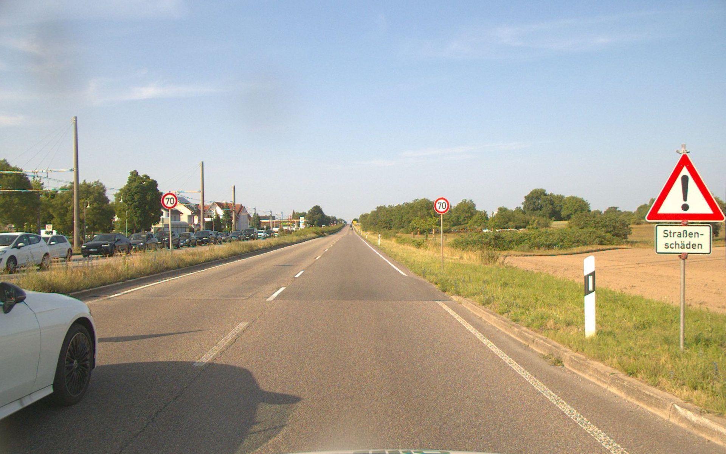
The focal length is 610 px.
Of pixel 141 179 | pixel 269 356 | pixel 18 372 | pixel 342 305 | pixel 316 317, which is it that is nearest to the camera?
pixel 18 372

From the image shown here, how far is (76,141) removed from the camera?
5576cm

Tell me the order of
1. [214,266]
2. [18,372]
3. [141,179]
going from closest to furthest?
[18,372], [214,266], [141,179]

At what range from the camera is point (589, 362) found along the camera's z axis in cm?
664

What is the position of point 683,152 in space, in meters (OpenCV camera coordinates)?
(3.64, -0.78, 7.07)

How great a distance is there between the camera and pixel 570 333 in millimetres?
7949

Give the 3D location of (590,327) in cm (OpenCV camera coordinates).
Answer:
(280, 125, 773)

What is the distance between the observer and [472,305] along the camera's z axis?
11843 millimetres

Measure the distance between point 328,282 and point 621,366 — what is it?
12615 millimetres

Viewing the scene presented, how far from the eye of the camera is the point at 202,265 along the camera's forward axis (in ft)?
77.0

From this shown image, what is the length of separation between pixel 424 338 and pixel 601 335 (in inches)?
97.1

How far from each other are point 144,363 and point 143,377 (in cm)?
74

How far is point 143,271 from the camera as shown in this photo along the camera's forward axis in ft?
58.4

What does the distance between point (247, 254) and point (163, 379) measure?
2836cm

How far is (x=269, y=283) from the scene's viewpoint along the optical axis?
1729cm

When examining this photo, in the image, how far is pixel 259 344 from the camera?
825 cm

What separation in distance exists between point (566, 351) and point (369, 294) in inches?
305

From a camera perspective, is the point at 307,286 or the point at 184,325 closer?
the point at 184,325

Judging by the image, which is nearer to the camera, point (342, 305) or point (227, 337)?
point (227, 337)

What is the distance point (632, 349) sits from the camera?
6708mm

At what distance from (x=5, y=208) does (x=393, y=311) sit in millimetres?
66846

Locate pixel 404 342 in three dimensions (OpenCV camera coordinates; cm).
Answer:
(49, 159, 854)

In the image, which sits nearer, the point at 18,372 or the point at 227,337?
the point at 18,372
